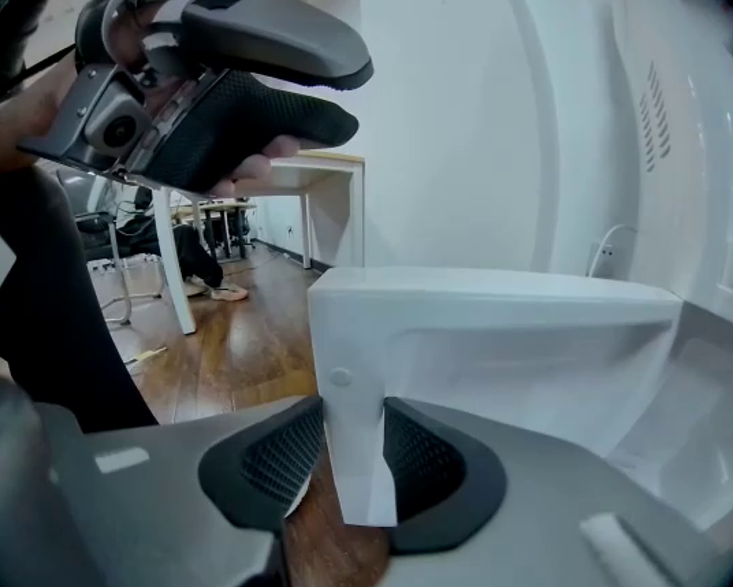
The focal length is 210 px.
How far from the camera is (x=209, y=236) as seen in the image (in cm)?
241.0

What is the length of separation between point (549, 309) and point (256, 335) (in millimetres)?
847

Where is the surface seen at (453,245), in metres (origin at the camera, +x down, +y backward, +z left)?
(-0.104, -0.425, -0.189)

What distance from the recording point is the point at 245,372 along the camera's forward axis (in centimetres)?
53.7

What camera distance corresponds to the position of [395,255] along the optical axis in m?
0.584

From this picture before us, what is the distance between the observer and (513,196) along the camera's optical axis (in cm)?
30.1

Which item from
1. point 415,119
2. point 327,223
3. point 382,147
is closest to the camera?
point 415,119

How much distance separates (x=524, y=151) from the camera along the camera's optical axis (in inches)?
10.26

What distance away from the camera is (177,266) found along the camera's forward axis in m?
0.624

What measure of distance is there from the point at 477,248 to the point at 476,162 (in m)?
0.171

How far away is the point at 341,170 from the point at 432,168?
66.9 centimetres

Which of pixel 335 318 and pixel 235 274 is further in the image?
pixel 235 274

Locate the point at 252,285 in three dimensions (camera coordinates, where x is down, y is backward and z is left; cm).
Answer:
(-6.0, -133.4, 80.3)

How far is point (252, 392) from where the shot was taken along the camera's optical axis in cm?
47.0

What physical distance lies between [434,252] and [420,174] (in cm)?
19.3

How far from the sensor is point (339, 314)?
0.308 ft

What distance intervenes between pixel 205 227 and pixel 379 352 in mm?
3351

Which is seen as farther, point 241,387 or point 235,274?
point 235,274

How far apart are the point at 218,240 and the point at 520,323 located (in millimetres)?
3799

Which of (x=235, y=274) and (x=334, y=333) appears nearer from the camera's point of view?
(x=334, y=333)

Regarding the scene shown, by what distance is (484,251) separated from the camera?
14.55 inches

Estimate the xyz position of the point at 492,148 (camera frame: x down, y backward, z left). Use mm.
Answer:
(-268, -303, -235)

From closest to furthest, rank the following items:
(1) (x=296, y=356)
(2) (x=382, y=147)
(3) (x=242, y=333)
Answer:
(2) (x=382, y=147) → (1) (x=296, y=356) → (3) (x=242, y=333)
